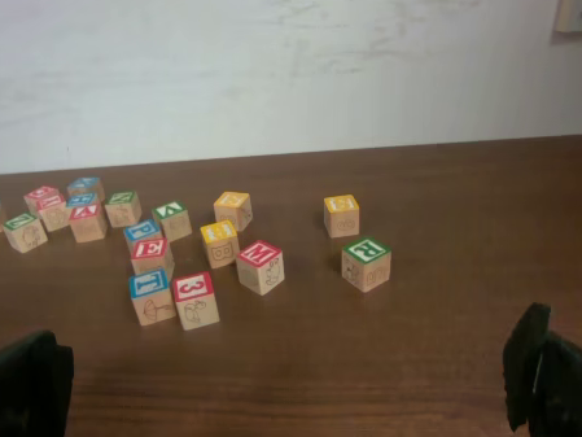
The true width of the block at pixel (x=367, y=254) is 46mm.
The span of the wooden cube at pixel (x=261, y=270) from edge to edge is 46mm.
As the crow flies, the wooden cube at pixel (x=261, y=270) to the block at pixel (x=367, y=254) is 89mm.
